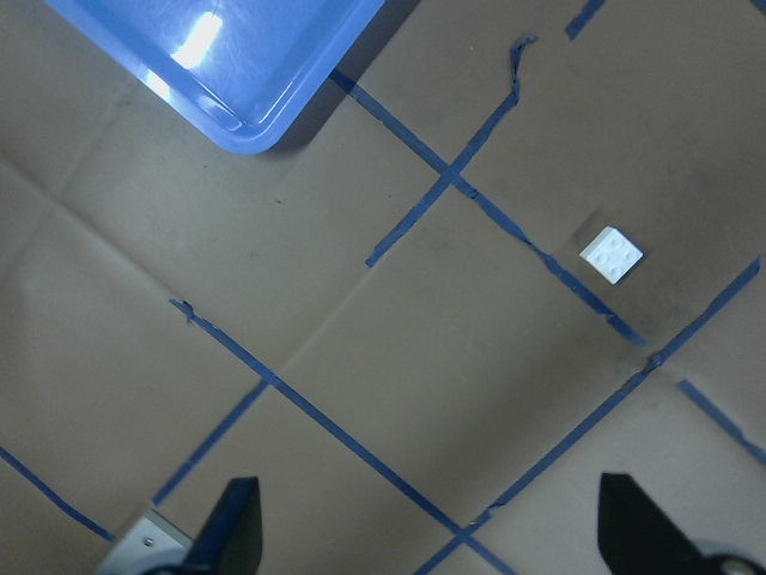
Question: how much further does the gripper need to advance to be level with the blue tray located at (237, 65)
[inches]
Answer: 12.0 inches

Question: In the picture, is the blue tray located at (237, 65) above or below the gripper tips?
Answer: above

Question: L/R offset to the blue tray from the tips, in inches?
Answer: left: 5.2 inches

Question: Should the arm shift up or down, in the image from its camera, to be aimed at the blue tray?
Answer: up

